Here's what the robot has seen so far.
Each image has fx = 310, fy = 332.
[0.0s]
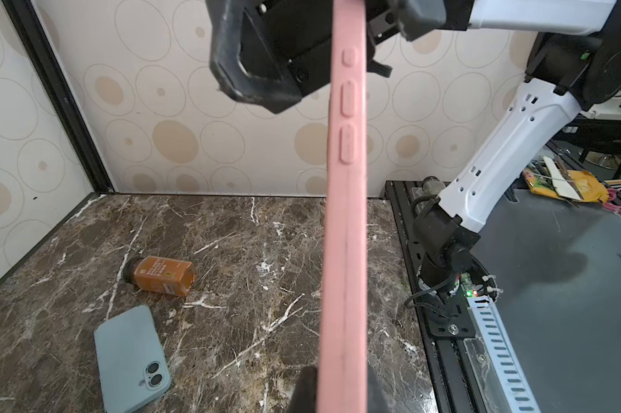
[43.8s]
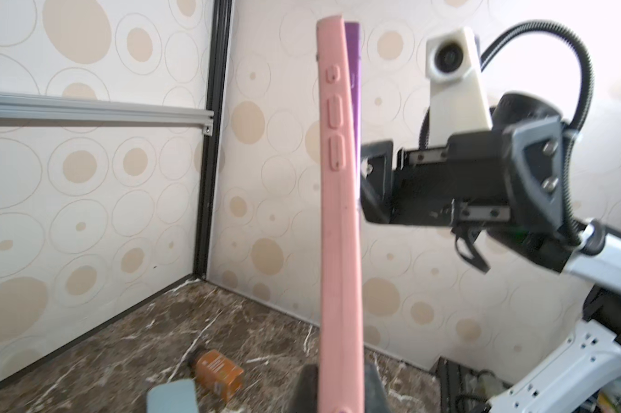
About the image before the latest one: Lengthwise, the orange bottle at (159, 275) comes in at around 11.5 centimeters.
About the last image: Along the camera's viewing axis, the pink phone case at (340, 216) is 8.4 centimeters out.
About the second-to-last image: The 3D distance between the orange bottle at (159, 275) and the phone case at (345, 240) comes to 51.4 centimeters.
